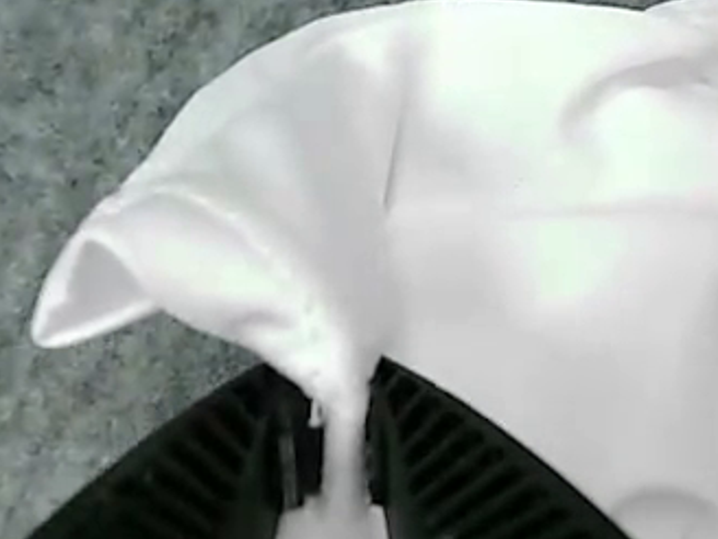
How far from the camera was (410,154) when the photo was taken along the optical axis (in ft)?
0.53

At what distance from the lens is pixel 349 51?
0.512ft

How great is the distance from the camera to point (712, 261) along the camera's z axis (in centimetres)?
16.1

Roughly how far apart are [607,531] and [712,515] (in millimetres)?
78

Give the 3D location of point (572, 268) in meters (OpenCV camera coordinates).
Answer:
(0.035, 0.000, 0.164)

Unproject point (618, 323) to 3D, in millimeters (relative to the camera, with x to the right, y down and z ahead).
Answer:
(42, 9, 163)

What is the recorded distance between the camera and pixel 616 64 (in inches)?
6.30

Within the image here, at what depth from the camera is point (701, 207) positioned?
161 millimetres

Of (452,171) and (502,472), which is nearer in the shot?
(502,472)

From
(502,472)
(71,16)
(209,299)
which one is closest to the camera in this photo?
(502,472)

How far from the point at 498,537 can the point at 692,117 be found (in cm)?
9.1

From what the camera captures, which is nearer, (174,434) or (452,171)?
(174,434)

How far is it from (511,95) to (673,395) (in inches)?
2.18

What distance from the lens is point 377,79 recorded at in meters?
0.16

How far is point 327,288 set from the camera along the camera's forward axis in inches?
5.57

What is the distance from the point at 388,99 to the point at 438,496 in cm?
7.3

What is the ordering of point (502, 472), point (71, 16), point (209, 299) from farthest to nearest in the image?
point (71, 16) → point (209, 299) → point (502, 472)

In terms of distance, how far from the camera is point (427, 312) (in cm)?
16.2

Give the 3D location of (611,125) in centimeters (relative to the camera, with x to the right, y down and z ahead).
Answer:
(4.1, -2.3, 16.1)

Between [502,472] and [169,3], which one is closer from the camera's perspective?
[502,472]

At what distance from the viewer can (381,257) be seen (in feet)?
0.52

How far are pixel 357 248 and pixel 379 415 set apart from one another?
0.04m

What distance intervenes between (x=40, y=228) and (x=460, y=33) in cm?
7.9
